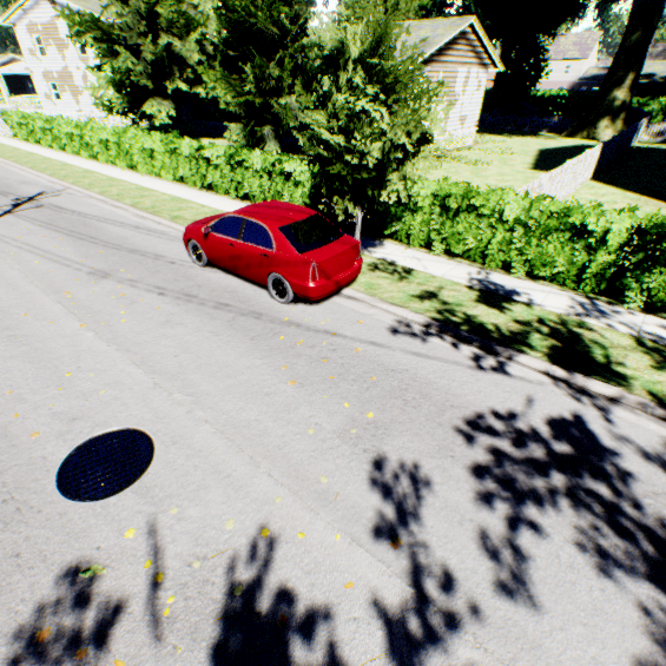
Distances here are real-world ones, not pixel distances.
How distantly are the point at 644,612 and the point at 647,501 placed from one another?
1.40 meters

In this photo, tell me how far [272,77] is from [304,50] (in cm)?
209

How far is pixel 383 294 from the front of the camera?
27.8 ft

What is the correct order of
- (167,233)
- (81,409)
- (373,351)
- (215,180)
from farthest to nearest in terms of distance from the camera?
(215,180), (167,233), (373,351), (81,409)

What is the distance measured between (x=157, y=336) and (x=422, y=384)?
16.3 ft

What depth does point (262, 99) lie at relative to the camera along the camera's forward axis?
2041 centimetres

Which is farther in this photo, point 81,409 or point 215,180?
point 215,180

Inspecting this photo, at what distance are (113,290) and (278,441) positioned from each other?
20.1ft

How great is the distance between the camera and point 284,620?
3330 millimetres

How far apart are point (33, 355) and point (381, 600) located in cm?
687

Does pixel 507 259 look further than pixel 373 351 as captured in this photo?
Yes

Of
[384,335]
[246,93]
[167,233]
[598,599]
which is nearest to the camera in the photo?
[598,599]

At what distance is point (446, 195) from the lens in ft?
31.9

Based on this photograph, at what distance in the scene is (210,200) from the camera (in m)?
14.7

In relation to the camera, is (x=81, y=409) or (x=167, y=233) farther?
(x=167, y=233)

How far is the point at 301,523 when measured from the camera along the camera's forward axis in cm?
410

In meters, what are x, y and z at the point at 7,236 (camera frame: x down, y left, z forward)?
(-2.95, 10.03, 11.50)

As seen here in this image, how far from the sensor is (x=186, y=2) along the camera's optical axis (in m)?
25.2

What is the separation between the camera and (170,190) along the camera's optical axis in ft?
52.7

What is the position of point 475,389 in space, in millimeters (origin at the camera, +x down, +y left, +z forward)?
(917, -2273, 6050)

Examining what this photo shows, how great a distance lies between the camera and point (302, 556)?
3804 mm

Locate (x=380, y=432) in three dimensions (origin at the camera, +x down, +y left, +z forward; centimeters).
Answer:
(140, -66, 525)

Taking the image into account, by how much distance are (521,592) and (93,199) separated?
1804 centimetres
